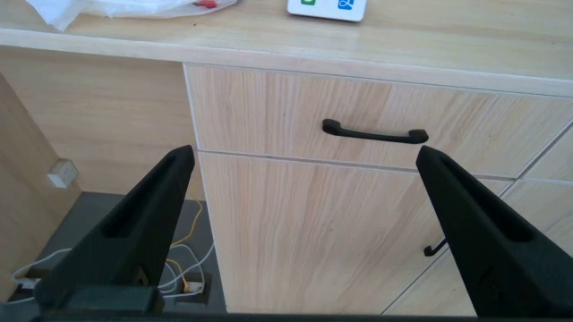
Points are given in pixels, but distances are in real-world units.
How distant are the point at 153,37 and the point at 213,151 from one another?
0.482ft

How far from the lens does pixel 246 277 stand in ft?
2.252

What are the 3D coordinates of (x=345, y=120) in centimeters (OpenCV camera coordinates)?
(6.7, -5.6, 33.7)

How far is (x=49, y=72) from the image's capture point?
0.874m

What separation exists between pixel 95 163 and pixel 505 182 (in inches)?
51.21

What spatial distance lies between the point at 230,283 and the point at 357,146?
1.699ft

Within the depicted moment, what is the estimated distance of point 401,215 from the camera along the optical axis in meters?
0.475

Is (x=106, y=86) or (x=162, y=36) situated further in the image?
(x=106, y=86)

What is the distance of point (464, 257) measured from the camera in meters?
0.097

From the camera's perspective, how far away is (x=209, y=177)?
0.423m

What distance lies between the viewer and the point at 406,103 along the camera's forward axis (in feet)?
1.044

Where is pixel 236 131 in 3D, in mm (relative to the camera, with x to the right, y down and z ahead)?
(-59, -45, 355)

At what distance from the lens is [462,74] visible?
0.294 m

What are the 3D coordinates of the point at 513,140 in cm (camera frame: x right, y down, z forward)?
(27.2, -3.5, 35.2)

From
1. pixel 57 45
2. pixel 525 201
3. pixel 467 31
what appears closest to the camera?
pixel 57 45

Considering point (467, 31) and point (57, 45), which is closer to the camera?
point (57, 45)

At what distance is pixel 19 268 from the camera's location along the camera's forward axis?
3.345 ft

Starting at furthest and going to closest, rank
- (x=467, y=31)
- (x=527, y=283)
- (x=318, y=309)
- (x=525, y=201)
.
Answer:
(x=318, y=309) → (x=525, y=201) → (x=467, y=31) → (x=527, y=283)

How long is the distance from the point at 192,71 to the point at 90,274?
26.4 cm

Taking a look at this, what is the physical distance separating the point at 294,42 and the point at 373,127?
0.131 m

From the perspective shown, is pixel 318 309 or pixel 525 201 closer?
pixel 525 201

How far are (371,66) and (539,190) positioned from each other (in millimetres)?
333

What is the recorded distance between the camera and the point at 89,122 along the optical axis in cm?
101.2
